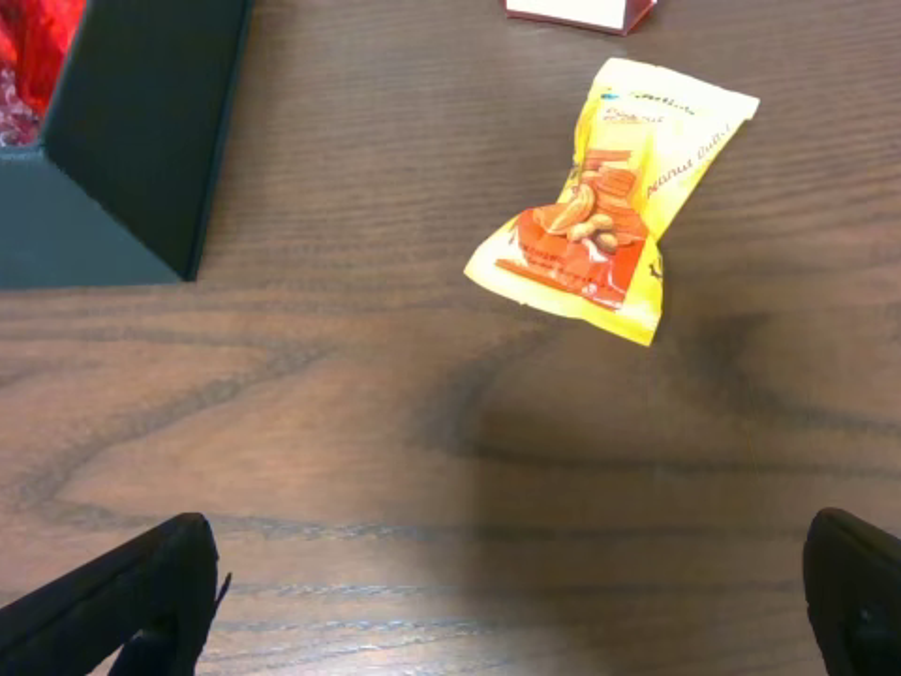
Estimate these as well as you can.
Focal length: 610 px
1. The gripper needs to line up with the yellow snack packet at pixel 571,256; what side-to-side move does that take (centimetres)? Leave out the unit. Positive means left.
-2.2
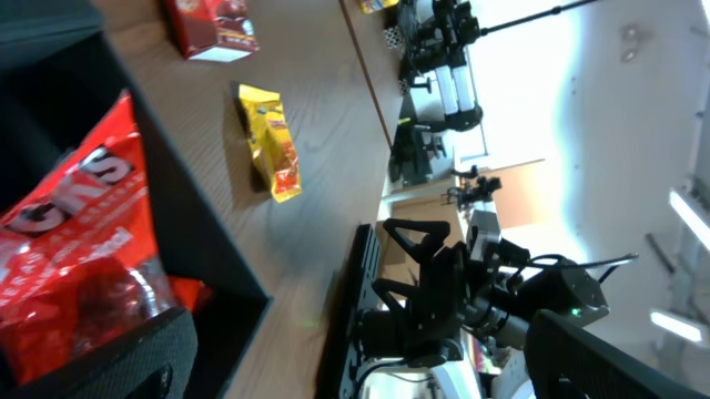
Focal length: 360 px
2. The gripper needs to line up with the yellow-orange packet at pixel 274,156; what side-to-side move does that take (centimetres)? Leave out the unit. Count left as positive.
8.8
